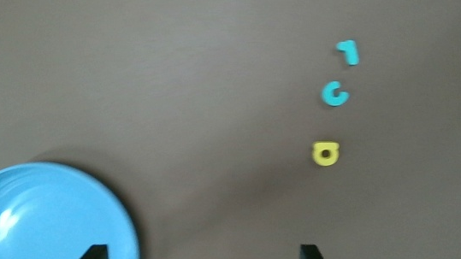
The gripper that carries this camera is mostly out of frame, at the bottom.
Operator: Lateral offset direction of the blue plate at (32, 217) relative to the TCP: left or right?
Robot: left
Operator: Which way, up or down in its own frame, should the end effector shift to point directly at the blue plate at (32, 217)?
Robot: down
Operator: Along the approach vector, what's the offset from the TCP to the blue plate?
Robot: 18.8 centimeters
